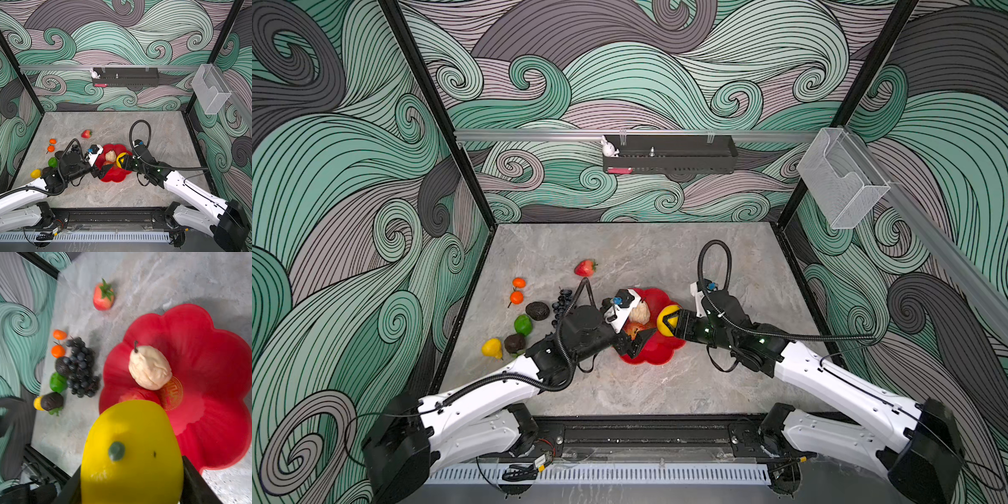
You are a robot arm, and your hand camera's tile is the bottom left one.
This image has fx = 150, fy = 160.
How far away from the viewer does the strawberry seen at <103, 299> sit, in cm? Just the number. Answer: 37.8
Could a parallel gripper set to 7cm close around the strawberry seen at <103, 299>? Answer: yes
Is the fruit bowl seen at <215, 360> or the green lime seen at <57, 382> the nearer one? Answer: fruit bowl
